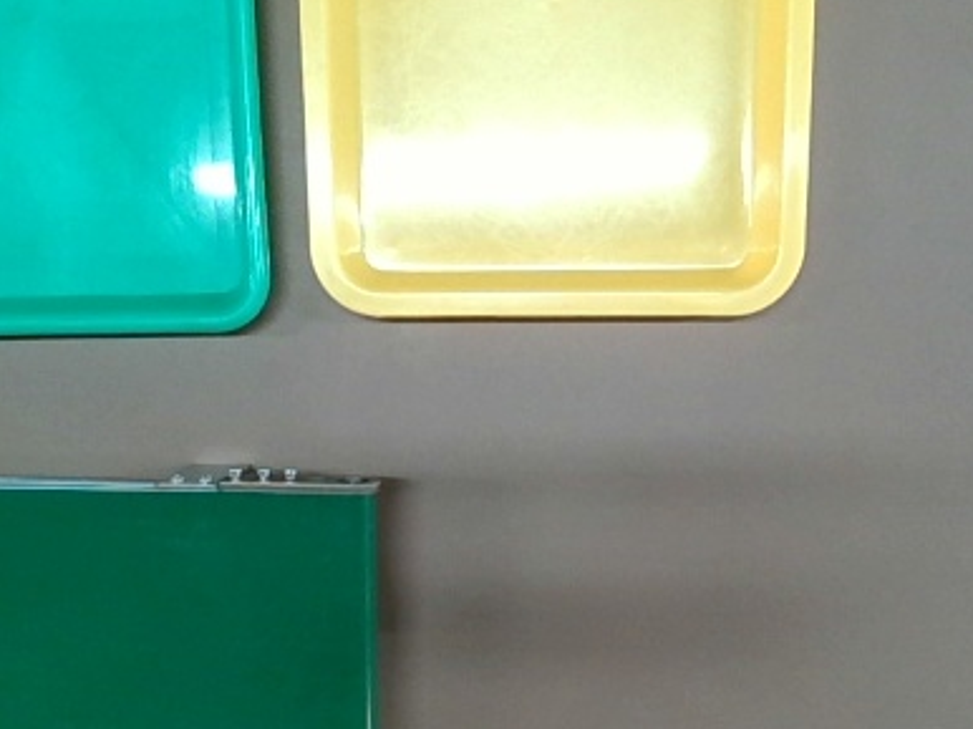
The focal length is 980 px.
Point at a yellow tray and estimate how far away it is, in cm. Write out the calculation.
Position in the image: (558, 51)
Edges: (306, 89), (810, 89)
Size in pixels = 810 - 306 = 504 px
True size: about 26.2 cm
Distance = focal length * true size / size in pixels = 980 * 26.2 / 504 = 50.9 cm
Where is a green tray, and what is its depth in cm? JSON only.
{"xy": [21, 61], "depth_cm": 53.2}
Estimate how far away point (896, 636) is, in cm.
57.9
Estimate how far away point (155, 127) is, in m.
0.536
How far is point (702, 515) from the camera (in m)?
0.568
